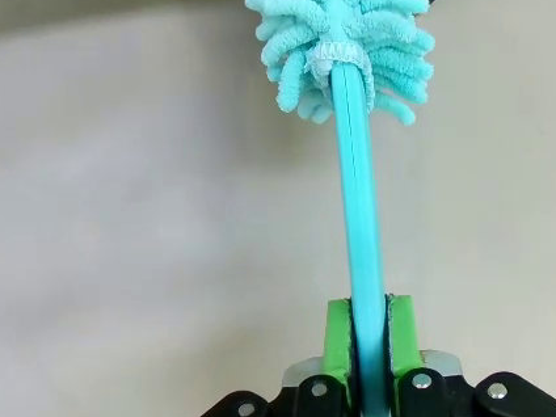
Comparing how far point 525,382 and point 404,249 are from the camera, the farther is point 404,249.
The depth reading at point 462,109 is 0.324 metres.
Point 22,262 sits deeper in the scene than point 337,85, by 0.111 metres.
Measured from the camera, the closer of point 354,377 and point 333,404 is point 333,404.
